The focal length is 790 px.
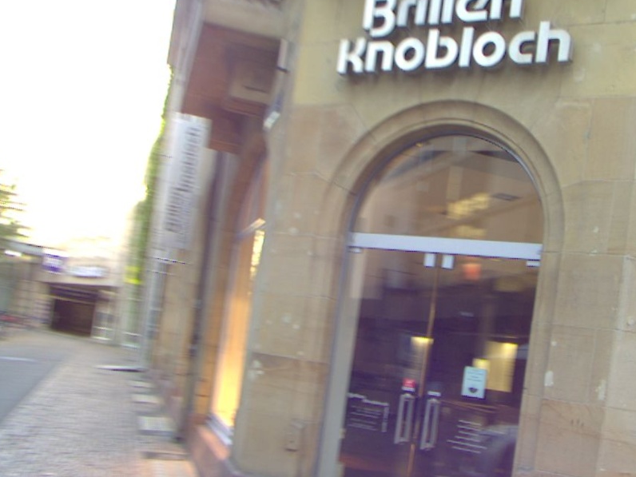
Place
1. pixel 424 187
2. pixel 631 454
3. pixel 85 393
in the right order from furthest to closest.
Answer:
pixel 85 393 → pixel 424 187 → pixel 631 454

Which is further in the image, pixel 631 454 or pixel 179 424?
pixel 179 424

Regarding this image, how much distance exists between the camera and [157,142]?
35.8 meters

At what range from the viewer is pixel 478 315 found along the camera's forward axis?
2361 centimetres

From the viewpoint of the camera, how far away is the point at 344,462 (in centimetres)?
640

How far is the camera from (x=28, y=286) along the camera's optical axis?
195ft

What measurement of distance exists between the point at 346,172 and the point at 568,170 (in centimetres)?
161

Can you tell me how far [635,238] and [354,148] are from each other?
2.06 metres

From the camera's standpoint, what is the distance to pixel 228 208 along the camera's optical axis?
9678 millimetres

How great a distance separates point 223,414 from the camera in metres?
8.99

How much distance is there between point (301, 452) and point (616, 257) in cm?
250

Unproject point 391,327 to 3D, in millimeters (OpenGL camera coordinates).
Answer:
(2156, -2519, -22767)

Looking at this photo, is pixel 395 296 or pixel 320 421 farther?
pixel 395 296

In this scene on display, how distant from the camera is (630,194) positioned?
4.76 meters

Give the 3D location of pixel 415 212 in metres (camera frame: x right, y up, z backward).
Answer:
(1.13, 0.27, -9.20)

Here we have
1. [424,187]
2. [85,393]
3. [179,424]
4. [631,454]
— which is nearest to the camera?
[631,454]

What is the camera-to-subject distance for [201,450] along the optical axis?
8359 mm

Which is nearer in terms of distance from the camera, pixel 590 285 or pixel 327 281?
pixel 590 285

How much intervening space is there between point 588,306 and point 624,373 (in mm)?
443

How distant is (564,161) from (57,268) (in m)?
50.6

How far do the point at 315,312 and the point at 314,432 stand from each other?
2.79 feet

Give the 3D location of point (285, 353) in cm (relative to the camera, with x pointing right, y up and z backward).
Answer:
(-24, -82, -581)

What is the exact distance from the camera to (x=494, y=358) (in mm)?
18233
